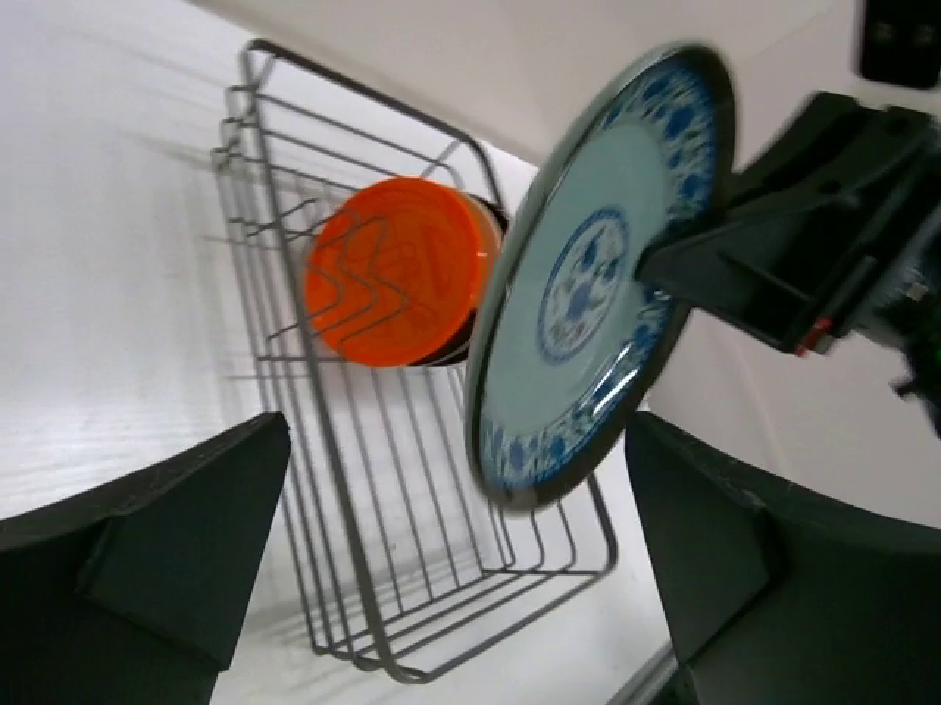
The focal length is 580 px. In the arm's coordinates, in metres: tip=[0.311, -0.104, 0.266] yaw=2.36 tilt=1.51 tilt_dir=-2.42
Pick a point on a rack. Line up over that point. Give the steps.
Rack: pixel (416, 573)
Where the gripper would land: (452, 423)
Offset right in the image ≈ 0.209 m, ignoring height (the point only appears left of the landing spot because of the viewpoint)
Offset up in the image ≈ 0.044 m, ignoring height (the point only appears below the landing spot because of the viewpoint)
Image right, in the arm's axes = (cos(yaw), sin(yaw)) = (cos(2.36), sin(2.36)) = (-0.710, 0.704)
Image up, in the arm's axes = (-sin(yaw), cos(yaw)) = (-0.704, -0.710)
Move = offset right * image right + offset up * image up = 0.209 * (-0.710, 0.704) + 0.044 * (-0.704, -0.710) = (-0.179, 0.116) m
Goal = tip + move = (0.311, -0.104) + (-0.179, 0.116) = (0.132, 0.012) m
Distance to move = sqrt((-0.179)^2 + 0.116^2) = 0.213 m
Lined up to begin with (within 0.02 m)? 0.213 >= 0.02, so no
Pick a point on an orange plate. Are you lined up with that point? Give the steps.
Orange plate: pixel (397, 263)
Where the gripper would land: (452, 423)
Offset right in the image ≈ 0.098 m, ignoring height (the point only appears left of the landing spot because of the viewpoint)
Offset up in the image ≈ 0.237 m
Image right, in the arm's axes = (cos(yaw), sin(yaw)) = (cos(2.36), sin(2.36)) = (-0.710, 0.704)
Image up, in the arm's axes = (-sin(yaw), cos(yaw)) = (-0.704, -0.710)
Move = offset right * image right + offset up * image up = 0.098 * (-0.710, 0.704) + 0.237 * (-0.704, -0.710) = (-0.236, -0.099) m
Goal = tip + move = (0.311, -0.104) + (-0.236, -0.099) = (0.075, -0.203) m
Distance to move = sqrt((-0.236)^2 + (-0.099)^2) = 0.256 m
Lined up (within 0.02 m)? 0.256 >= 0.02, so no
